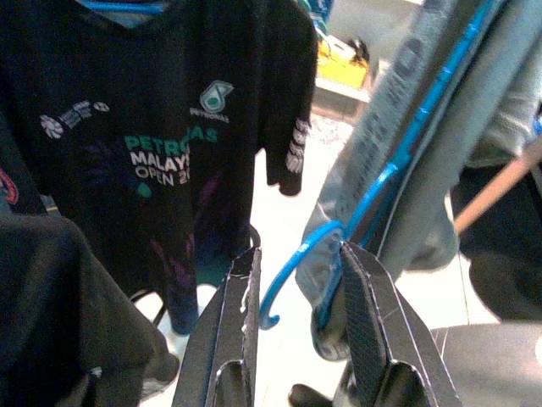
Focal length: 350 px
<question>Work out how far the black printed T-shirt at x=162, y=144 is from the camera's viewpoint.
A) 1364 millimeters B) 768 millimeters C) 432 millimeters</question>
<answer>C</answer>
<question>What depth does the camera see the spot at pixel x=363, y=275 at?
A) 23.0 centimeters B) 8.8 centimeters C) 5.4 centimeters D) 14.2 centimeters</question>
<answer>B</answer>
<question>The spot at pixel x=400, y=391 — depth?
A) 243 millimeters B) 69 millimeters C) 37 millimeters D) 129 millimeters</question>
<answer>B</answer>
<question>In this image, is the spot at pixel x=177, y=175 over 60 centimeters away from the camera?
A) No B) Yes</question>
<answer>A</answer>
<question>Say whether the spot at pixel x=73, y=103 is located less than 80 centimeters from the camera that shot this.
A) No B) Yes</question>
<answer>B</answer>
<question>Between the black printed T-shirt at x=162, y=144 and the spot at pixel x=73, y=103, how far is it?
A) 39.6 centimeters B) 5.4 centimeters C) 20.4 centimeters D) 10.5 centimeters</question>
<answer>D</answer>
